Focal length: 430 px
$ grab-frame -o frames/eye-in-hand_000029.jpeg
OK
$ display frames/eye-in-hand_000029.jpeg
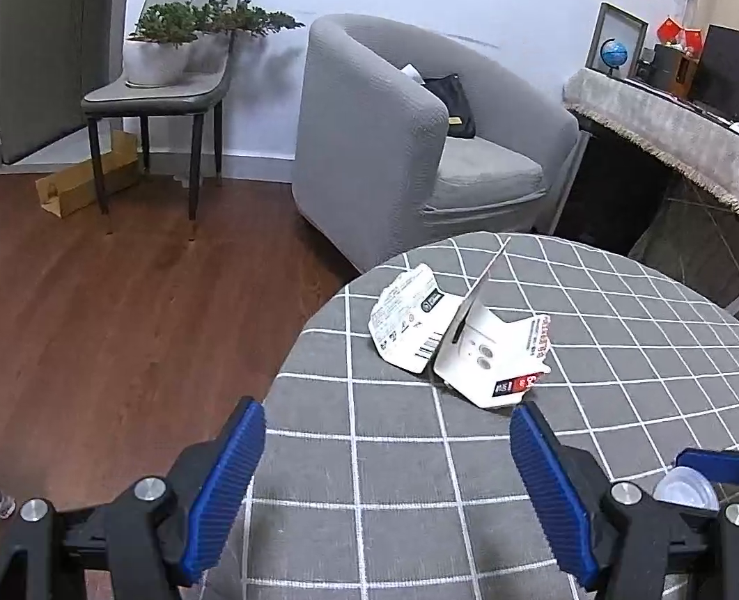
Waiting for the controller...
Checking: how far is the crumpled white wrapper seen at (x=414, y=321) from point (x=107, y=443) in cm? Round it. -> 71cm.
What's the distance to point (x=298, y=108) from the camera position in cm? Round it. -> 146cm.
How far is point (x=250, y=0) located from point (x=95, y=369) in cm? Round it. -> 127cm.
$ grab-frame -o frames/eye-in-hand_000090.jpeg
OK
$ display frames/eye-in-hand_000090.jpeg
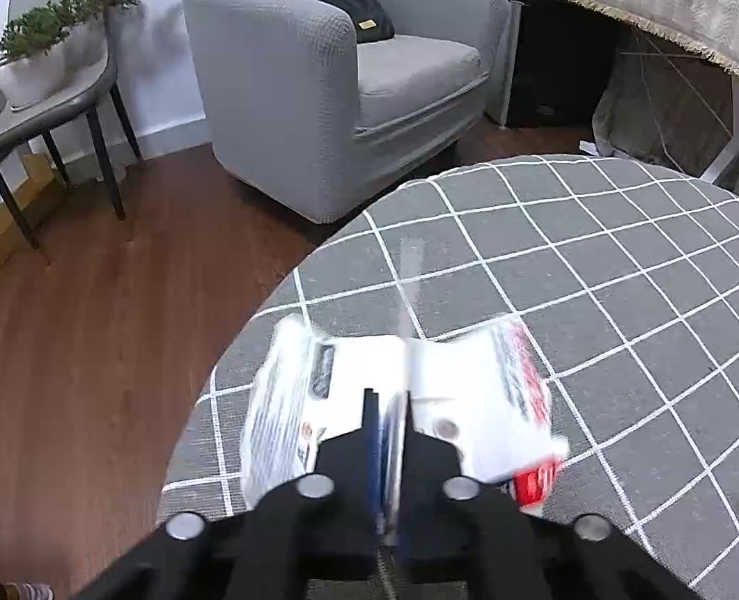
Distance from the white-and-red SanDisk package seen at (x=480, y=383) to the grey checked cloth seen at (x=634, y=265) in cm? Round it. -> 13cm.
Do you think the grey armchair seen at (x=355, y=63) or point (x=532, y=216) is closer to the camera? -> Point (x=532, y=216).
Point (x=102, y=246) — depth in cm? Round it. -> 104cm.
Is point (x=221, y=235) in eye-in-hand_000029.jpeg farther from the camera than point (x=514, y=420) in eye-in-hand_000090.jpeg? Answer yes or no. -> Yes.
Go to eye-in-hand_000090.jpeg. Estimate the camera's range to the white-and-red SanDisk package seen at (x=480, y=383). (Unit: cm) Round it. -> 13cm.
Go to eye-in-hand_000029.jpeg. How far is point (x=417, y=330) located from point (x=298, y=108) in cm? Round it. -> 145cm.
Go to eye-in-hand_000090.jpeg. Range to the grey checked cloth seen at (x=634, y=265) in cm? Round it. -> 19cm.
